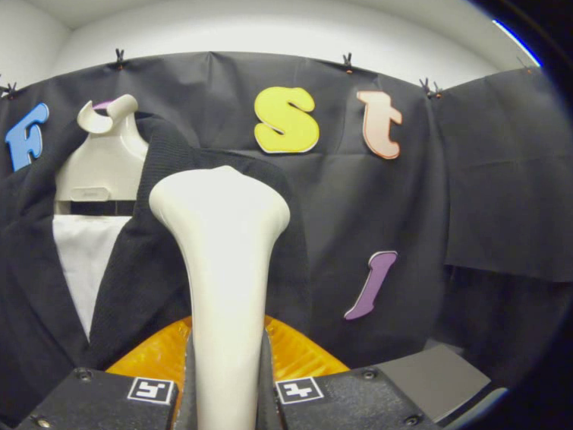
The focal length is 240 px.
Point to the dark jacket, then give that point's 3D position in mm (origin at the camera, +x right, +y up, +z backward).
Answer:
(133, 268), at (-115, -48, -158)

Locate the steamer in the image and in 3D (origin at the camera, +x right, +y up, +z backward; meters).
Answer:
(225, 283), at (-0.028, -0.037, -0.109)

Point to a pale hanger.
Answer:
(103,162)

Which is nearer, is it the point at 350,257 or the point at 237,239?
the point at 237,239

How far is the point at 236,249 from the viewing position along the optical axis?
0.118 m

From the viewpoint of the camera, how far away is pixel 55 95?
46.4 centimetres

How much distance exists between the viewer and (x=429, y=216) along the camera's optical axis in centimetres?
82.2

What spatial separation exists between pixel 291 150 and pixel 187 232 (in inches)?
24.07

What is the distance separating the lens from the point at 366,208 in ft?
2.465

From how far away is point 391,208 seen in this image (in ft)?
2.553

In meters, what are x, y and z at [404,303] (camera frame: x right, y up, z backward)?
(0.491, -0.387, -0.829)

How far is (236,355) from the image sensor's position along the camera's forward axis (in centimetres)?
9.2

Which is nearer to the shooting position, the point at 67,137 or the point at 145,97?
the point at 67,137

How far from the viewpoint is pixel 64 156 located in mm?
175

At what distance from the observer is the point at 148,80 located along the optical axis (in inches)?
22.81

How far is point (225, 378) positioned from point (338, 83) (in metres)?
0.900

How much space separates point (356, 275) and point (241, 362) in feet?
2.425

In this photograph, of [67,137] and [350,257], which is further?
[350,257]

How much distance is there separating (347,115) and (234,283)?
77.1 centimetres

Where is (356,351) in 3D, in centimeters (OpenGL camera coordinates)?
(32.4, -62.2, -82.0)
